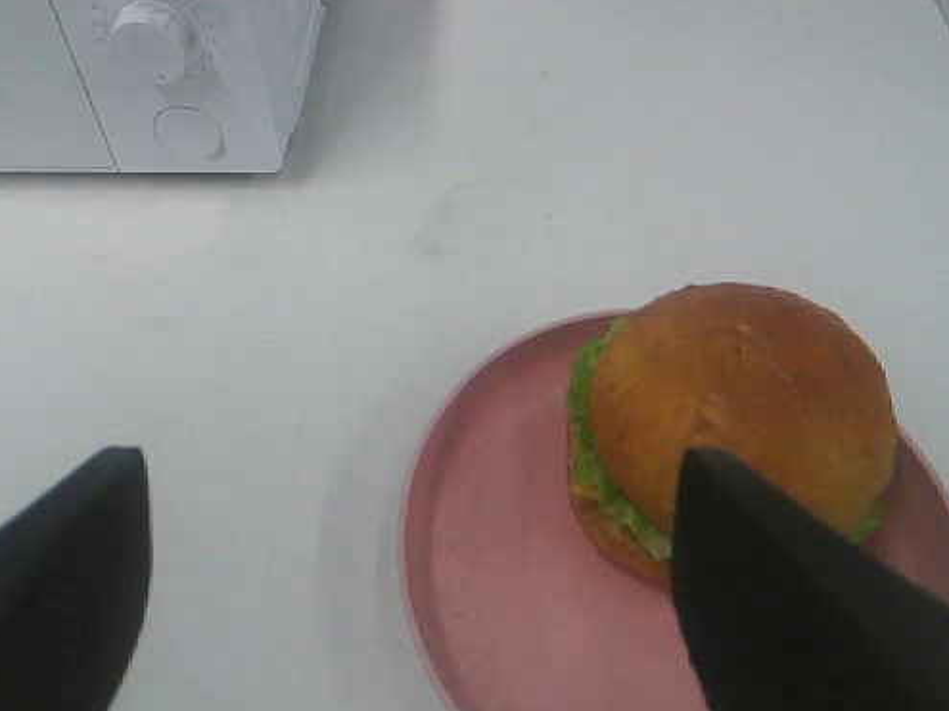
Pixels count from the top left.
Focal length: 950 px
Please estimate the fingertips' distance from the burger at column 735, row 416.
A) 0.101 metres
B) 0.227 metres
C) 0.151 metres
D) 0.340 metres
B) 0.227 metres
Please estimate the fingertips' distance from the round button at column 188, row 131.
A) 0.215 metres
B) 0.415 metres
B) 0.415 metres
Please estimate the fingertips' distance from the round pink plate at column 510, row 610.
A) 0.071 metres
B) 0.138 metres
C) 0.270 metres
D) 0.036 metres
C) 0.270 metres
